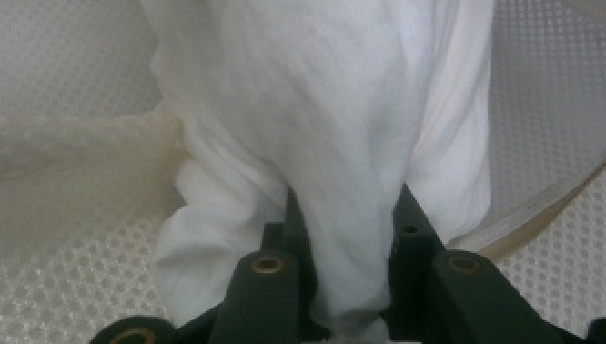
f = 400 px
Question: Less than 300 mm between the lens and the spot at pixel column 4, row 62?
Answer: yes

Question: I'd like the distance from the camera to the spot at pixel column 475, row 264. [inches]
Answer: approximately 2.8 in

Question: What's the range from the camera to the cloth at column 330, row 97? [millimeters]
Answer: approximately 78 mm

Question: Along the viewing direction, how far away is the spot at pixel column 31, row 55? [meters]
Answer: approximately 0.137 m

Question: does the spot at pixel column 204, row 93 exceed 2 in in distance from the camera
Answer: yes

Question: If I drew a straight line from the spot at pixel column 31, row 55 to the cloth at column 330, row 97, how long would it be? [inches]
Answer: approximately 4.6 in

